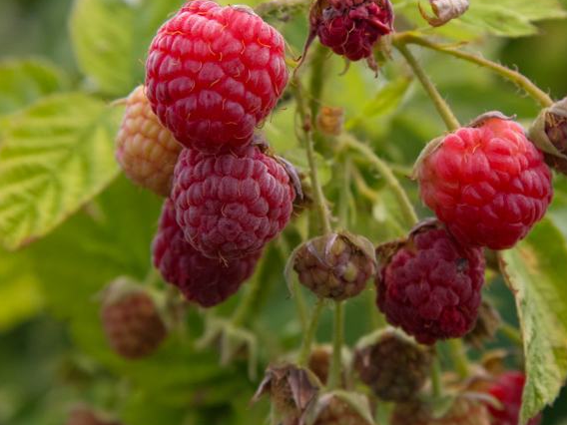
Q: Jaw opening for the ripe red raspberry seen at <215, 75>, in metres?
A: 0.020 metres.
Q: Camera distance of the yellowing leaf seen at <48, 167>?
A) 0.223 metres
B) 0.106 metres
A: A) 0.223 metres
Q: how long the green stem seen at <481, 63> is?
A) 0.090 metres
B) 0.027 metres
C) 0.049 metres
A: B) 0.027 metres
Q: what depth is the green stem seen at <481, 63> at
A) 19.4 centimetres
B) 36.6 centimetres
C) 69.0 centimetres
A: A) 19.4 centimetres
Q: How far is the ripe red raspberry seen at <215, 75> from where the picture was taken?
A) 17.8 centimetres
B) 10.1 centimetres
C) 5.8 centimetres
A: A) 17.8 centimetres
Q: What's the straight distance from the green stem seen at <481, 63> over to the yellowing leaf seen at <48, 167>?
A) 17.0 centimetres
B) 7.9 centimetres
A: B) 7.9 centimetres
